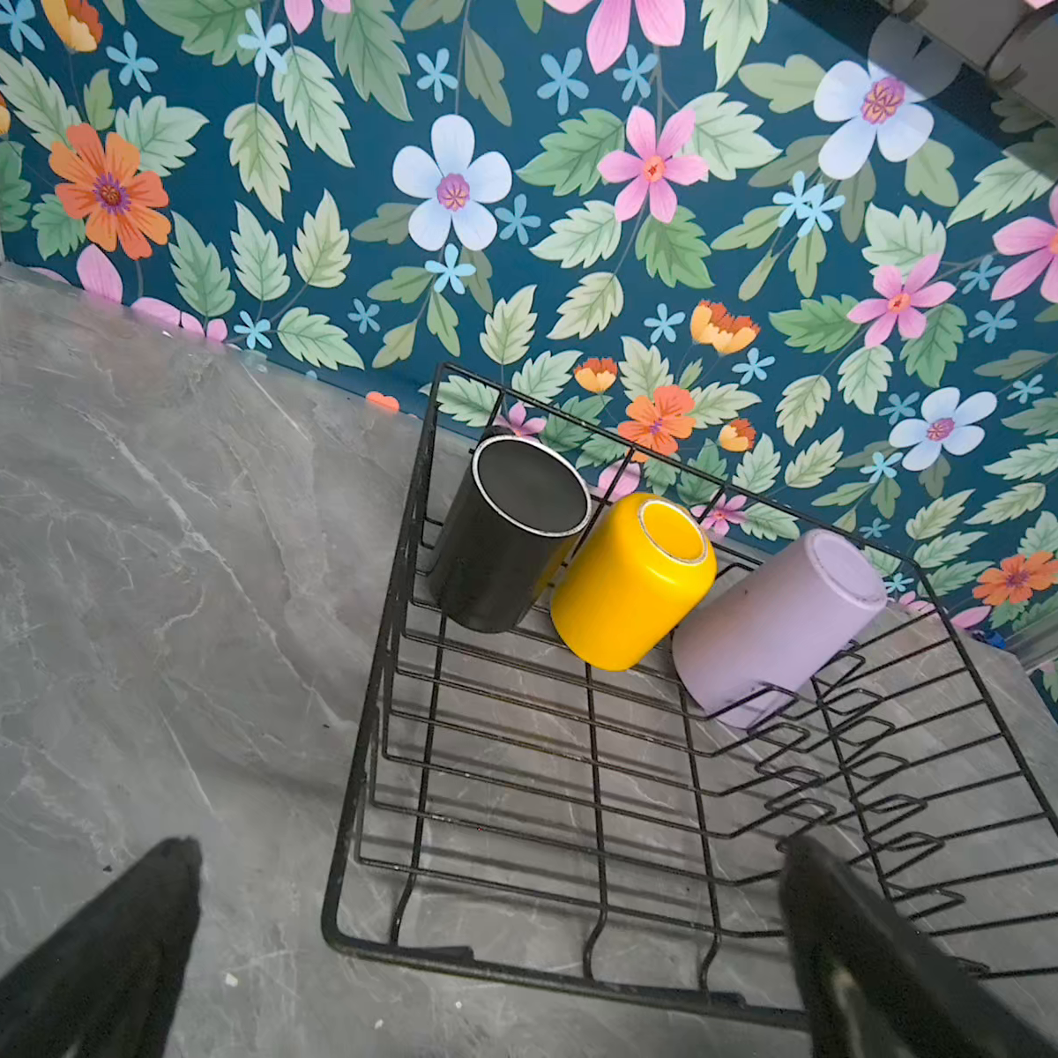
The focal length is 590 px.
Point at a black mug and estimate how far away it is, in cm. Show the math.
Location: (523, 504)
Edges: (453, 619), (551, 450)
Size in the image = sqrt((551 - 453)^2 + (619 - 450)^2) = 195 px
Actual size ≈ 12.1 cm
Depth = focal length * actual size / size in the image = 590 * 12.1 / 195 = 36.6 cm
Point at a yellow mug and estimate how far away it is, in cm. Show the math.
Location: (641, 570)
Edges: (569, 647), (690, 515)
Size in the image = sqrt((690 - 569)^2 + (647 - 515)^2) = 179 px
Actual size ≈ 11.7 cm
Depth = focal length * actual size / size in the image = 590 * 11.7 / 179 = 38.6 cm
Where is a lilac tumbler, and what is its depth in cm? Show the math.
Location: (758, 637)
Edges: (692, 696), (864, 559)
Size in the image = sqrt((864 - 692)^2 + (696 - 559)^2) = 220 px
Actual size ≈ 14.3 cm
Depth = focal length * actual size / size in the image = 590 * 14.3 / 220 = 38.4 cm
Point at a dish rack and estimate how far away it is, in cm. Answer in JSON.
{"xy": [564, 824], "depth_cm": 36.5}
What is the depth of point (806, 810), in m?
0.448
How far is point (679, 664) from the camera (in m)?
0.442
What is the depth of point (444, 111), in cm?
41.8
